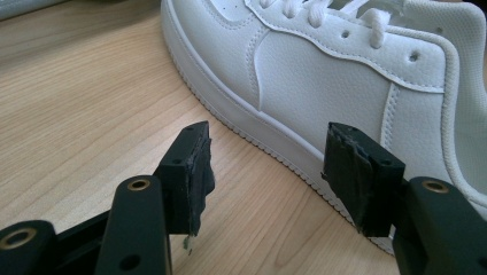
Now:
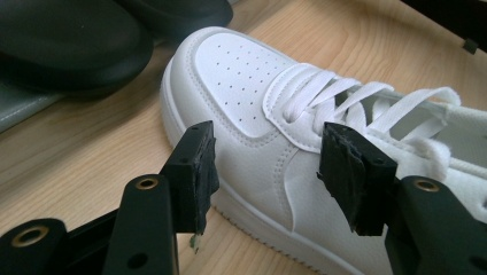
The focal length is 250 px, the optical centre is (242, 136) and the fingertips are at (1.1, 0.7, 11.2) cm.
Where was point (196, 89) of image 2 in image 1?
out of view
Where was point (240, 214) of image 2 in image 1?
[218, 99]
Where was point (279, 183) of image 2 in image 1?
[250, 61]
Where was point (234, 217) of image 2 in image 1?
[214, 103]
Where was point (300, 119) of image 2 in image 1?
[273, 5]
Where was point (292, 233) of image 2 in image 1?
[259, 112]
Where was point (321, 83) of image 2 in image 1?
out of view
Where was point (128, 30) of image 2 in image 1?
out of view
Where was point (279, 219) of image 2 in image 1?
[248, 96]
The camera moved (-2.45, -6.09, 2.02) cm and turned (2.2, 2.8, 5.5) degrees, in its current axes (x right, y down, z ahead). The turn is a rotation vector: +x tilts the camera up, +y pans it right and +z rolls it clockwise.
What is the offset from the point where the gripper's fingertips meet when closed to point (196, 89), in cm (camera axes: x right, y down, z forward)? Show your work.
Match in image 1: out of view, so can't triangulate
Depth by eye ~ 13.9 cm
Right of the camera = (x - centre x) * depth / focal length = (196 - 242) * 13.9 / 250 = -2.6 cm
Down from the camera = (y - centre y) * depth / focal length = (89 - 136) * 13.9 / 250 = -2.6 cm
From the fingertips = (right, down, depth) - fingertips = (-2.6, -2.6, 13.9) - (1.1, 0.7, 11.2) = (-3.7, -3.3, 2.7) cm
Would the fingertips close on that exact spot? no
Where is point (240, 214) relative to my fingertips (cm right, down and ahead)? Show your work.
Match in image 1: (218, 99)
Lens distortion: small
Corrected for the turn = (218, 99) rotated by (-2.2, -2.8, -5.5) degrees = (203, 112)
Shift in y = 112 - 214 = -102 px
Pixels from centre = 112 - 136 = -24 px
Depth = (focal length * move down - pixels from centre * move ahead) / shift = (250 * (-6.09) - (-24) * 2.02) / (-102) = (-1522.5 - (-48.48)) / (-102) = -1474.02 / (-102) = 14.5 cm
Right of the camera = (x - centre x) * depth / focal length = (240 - 242) * 14.5 / 250 = -0.1 cm
Down from the camera = (y - centre y) * depth / focal length = (214 - 136) * 14.5 / 250 = 4.5 cm
From the fingertips = (right, down, depth) - fingertips = (-0.1, 4.5, 14.5) - (1.1, 0.7, 11.2) = (-1.2, 3.8, 3.3) cm
Would the fingertips close on that exact spot? no
